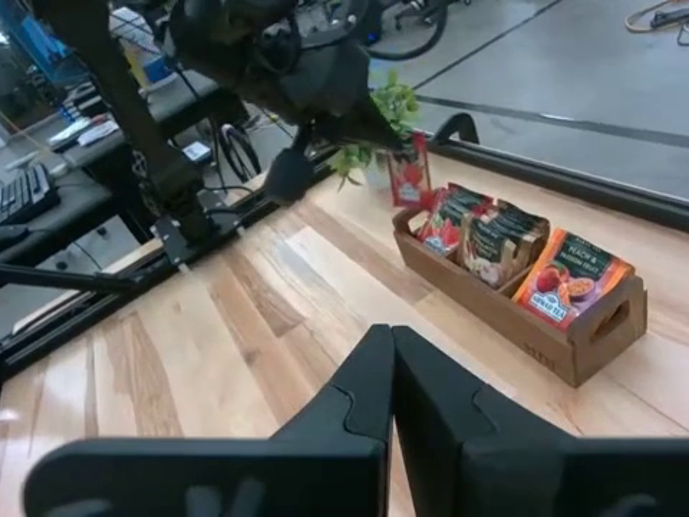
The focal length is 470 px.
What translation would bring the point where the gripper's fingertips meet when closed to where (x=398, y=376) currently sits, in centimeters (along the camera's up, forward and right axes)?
(-0.3, -2.3, -0.1)

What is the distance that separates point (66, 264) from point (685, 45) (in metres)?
3.149

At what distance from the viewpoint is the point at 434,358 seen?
0.086 m

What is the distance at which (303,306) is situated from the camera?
1.829ft

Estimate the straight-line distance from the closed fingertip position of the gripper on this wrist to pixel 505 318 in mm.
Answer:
311

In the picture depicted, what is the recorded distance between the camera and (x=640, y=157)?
1970 millimetres

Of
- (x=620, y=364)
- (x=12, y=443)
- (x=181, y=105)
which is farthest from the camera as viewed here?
(x=181, y=105)

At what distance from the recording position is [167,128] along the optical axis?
3.581 ft

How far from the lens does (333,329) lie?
1.661 feet

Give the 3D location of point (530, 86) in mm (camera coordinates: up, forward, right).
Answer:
(1055, 2860, 1144)

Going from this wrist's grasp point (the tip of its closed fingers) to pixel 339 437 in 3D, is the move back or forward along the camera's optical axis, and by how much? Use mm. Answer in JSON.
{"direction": "back", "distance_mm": 51}

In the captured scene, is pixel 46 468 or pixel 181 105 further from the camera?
pixel 181 105

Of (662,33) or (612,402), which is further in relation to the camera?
(662,33)

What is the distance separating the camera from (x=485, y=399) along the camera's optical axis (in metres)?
0.069

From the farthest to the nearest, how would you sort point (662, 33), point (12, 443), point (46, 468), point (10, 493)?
point (662, 33) > point (12, 443) > point (10, 493) > point (46, 468)

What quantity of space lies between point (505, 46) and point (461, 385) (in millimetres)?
4047

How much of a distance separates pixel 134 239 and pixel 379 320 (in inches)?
32.39

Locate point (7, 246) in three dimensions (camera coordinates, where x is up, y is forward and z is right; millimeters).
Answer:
(25, 959, -696)

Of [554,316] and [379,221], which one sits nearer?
[554,316]

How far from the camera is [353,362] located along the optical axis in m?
0.084

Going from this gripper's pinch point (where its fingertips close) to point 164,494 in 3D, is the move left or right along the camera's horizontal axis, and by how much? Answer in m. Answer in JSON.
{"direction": "left", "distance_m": 0.025}

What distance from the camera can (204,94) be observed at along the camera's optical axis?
114.3 centimetres

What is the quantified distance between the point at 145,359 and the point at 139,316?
0.109 meters

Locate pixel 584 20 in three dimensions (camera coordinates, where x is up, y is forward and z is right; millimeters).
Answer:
(1724, 3361, 1745)

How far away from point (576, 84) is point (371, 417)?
3107mm

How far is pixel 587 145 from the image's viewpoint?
7.150ft

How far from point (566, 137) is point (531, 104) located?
1.592 ft
